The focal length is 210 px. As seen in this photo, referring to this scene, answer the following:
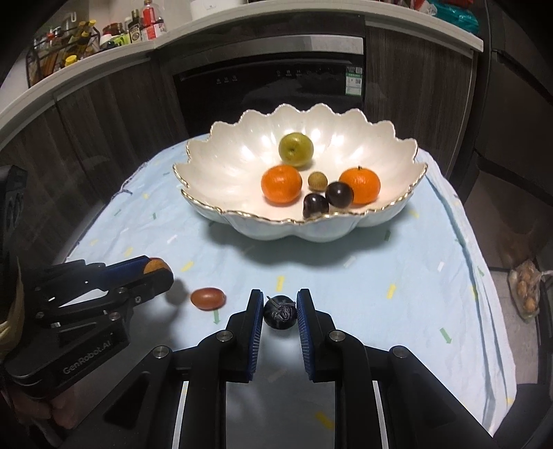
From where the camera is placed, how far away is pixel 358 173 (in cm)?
20.3

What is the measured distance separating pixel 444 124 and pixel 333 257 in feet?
1.922

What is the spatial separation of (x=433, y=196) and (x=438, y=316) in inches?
6.86

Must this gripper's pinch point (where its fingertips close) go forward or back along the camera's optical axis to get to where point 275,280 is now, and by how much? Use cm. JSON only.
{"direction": "forward", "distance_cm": 5.3}

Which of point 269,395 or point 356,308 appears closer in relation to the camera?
point 269,395

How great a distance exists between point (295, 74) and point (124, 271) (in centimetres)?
58.2

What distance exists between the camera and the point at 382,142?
9.75 inches

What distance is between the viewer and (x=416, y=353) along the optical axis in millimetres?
120

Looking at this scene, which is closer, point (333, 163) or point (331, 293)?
point (331, 293)

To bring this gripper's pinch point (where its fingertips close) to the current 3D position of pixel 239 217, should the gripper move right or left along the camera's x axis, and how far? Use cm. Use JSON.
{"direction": "left", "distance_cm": 2.8}

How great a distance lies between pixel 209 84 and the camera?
50.4cm

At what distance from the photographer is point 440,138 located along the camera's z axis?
0.444m

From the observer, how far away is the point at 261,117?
12.24 inches

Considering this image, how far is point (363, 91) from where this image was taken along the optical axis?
17.08 inches

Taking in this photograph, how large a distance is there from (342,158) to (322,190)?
3.43 inches

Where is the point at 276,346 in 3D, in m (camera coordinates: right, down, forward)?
(-0.003, 0.080, 0.143)

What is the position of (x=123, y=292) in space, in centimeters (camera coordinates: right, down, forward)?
(-9.6, 3.3, 10.2)

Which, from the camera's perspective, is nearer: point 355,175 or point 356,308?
point 356,308

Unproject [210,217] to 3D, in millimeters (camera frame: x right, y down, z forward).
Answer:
(-64, -19, 188)

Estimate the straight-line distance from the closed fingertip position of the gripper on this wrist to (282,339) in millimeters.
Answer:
43

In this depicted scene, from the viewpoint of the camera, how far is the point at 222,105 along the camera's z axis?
1.832 ft

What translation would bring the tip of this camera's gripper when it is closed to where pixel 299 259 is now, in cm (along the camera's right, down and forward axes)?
(1.6, -1.7, 6.5)

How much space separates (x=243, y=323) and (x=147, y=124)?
0.709 meters

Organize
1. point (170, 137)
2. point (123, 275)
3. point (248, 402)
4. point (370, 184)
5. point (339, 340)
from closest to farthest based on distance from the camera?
point (339, 340) → point (248, 402) → point (123, 275) → point (370, 184) → point (170, 137)

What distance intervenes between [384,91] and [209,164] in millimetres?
492

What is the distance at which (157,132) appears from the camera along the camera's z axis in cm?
56.0

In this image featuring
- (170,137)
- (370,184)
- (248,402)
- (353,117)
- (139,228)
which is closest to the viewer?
(248,402)
